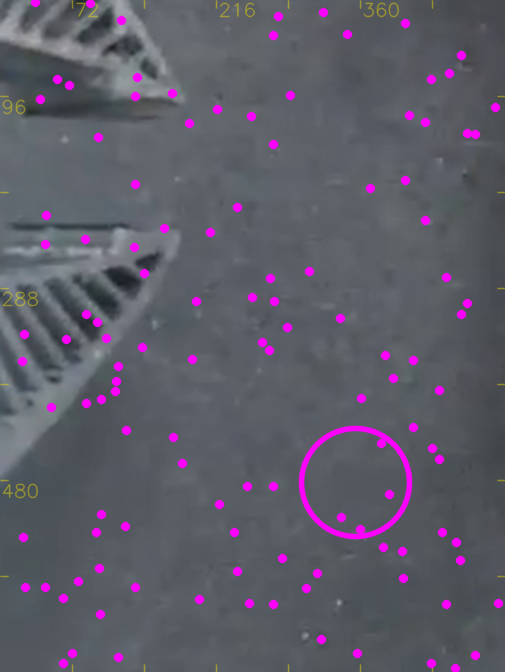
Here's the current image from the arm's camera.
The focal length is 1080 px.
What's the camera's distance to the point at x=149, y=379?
The depth is 19.1 centimetres.
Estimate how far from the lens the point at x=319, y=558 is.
20.6 centimetres from the camera.
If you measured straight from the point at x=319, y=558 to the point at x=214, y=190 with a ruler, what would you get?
Straight line: 7.1 centimetres.
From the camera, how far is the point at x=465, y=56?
20.5 centimetres from the camera.
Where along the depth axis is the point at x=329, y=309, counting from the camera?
Estimated at 20.1 centimetres.
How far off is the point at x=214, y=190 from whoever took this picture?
It's roughly 19.1 centimetres from the lens.
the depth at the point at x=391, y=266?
20.5 centimetres from the camera.
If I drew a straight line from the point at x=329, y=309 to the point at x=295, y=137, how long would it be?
Around 3.3 centimetres, point to point.
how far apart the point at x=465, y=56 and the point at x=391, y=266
About 4.4 centimetres, straight-line.
